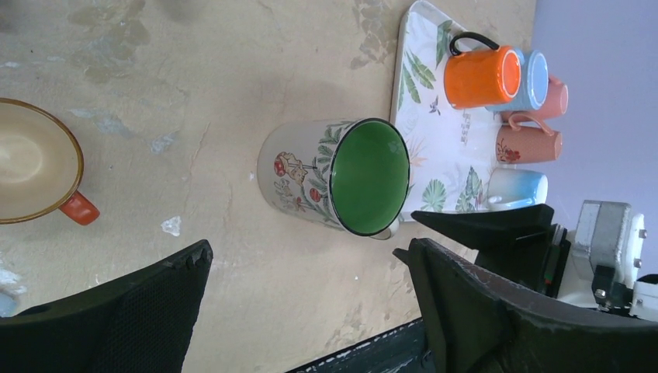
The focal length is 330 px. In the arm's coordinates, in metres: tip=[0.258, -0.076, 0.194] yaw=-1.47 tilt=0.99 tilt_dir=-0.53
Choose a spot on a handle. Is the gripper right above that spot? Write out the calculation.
Handle: at (78, 209)
Spot straight below the gripper: (179, 203)
Error right in the picture ≈ -0.074 m
Error up in the picture ≈ 0.007 m
Picture right, in the arm's axes = (cos(yaw), sin(yaw)) = (cos(-1.47), sin(-1.47)) = (0.101, -0.995)
Picture up, in the arm's axes = (-sin(yaw), cos(yaw)) = (0.995, 0.101)
Move = error right × picture right + error up × picture up = -0.074 × (0.101, -0.995) + 0.007 × (0.995, 0.101) = (-0.001, 0.074) m
New position = tip + move = (0.258, -0.076) + (-0.001, 0.074) = (0.257, -0.002) m
Distance to move = √((-0.001)² + 0.074²) = 0.074 m
Lined up (within 0.02 m)? 0.074 ≥ 0.02, so no
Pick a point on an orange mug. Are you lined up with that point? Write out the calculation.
Orange mug: at (483, 71)
Spot straight below the gripper: (179, 203)
Error right in the picture ≈ 0.402 m
Error up in the picture ≈ 0.165 m
Picture right, in the arm's axes = (cos(yaw), sin(yaw)) = (cos(-1.47), sin(-1.47)) = (0.101, -0.995)
Picture up, in the arm's axes = (-sin(yaw), cos(yaw)) = (0.995, 0.101)
Move = error right × picture right + error up × picture up = 0.402 × (0.101, -0.995) + 0.165 × (0.995, 0.101) = (0.205, -0.383) m
New position = tip + move = (0.258, -0.076) + (0.205, -0.383) = (0.463, -0.459) m
Distance to move = √(0.205² + (-0.383)²) = 0.434 m
Lined up (within 0.02 m)? 0.434 ≥ 0.02, so no
